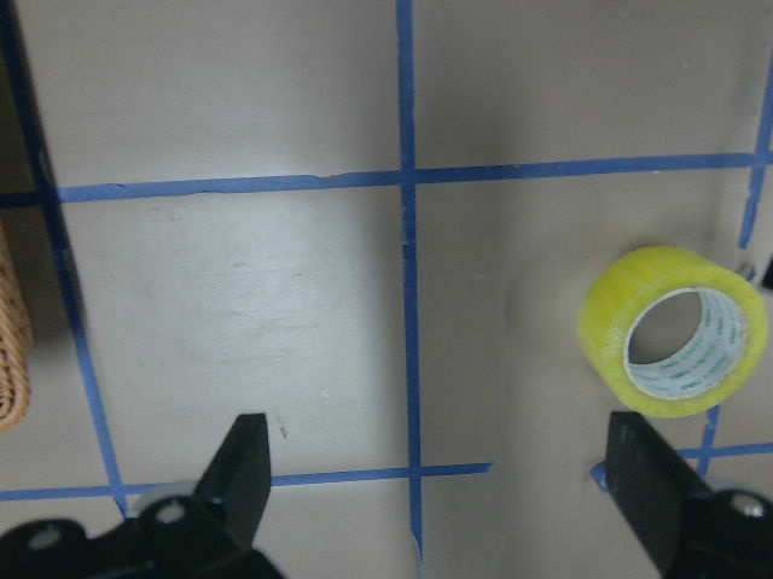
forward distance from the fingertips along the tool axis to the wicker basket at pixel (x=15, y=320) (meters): 0.181
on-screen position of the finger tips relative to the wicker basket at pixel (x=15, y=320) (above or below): below
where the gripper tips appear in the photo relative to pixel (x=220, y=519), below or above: above
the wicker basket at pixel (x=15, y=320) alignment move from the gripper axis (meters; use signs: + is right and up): -0.250, -0.020
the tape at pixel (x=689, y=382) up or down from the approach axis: down
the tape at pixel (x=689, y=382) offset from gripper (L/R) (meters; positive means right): 0.192
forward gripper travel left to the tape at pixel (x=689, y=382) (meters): 0.237
